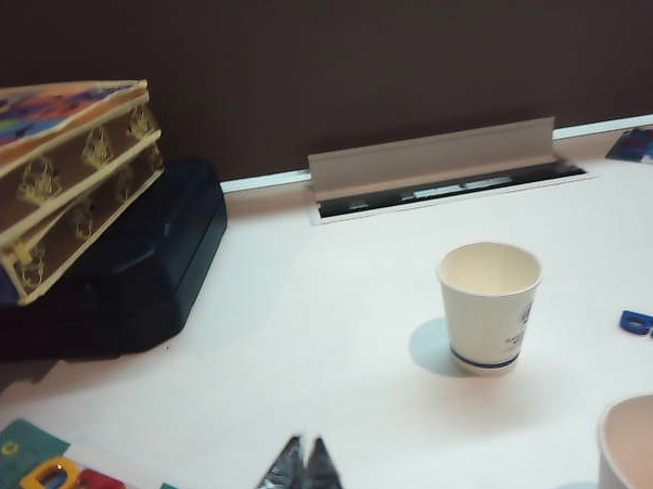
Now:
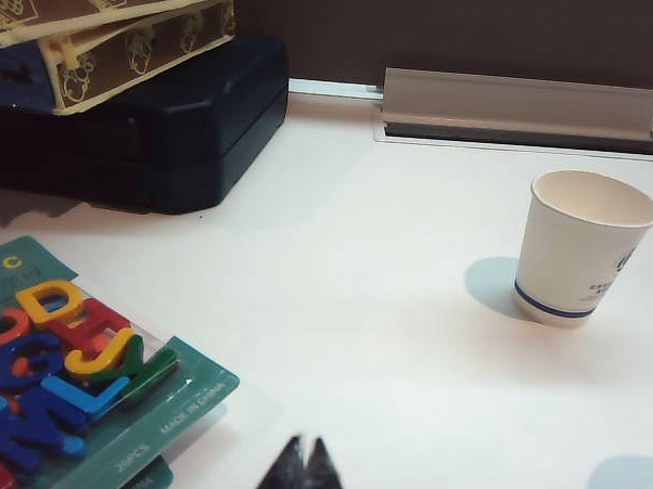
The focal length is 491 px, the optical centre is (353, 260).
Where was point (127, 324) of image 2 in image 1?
[122, 486]
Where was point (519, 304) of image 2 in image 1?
[457, 363]
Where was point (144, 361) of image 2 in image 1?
out of view
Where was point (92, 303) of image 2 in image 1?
[88, 473]
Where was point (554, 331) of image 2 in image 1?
[491, 380]
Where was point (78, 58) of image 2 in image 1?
[30, 251]
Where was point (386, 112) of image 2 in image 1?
[318, 191]
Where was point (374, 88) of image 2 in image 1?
[303, 171]
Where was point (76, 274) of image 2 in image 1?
[68, 444]
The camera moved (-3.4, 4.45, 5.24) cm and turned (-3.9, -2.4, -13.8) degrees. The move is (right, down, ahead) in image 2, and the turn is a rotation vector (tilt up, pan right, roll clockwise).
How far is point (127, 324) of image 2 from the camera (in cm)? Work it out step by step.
Same point in image 1: (122, 486)
Lens distortion: small
Corrected for the turn = (122, 486) rotated by (3.9, 2.4, 13.8) degrees = (111, 387)
Parallax in y = 387 - 324 = 63 px
Pixels from centre = 387 - 260 = 127 px
Depth = (focal length × move down - pixels from centre × move ahead) / parallax = (491 × 4.45 - 127 × 5.24) / 63 = (2184.95 - 665.48) / 63 = 1519.47 / 63 = 24.1 cm
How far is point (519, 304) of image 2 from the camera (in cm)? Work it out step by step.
Same point in image 1: (457, 363)
Lens distortion: small
Corrected for the turn = (457, 363) rotated by (3.9, 2.4, 13.8) degrees = (453, 354)
Parallax in x = 453 - 519 = -66 px
Pixels from centre = 453 - 353 = 100 px
Depth = (focal length × move right - pixels from centre × move ahead) / parallax = (491 × (-3.4) - 100 × 5.24) / (-66) = (-1669.4 - 524) / (-66) = -2193.4 / (-66) = 33.2 cm
